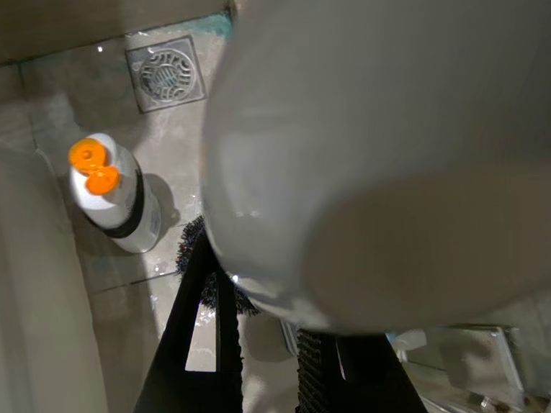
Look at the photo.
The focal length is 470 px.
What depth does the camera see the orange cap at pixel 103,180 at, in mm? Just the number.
375
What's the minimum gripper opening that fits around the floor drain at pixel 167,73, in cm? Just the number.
9.7
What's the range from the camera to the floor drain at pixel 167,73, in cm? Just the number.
67.1
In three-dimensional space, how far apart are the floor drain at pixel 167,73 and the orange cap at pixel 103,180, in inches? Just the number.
14.3
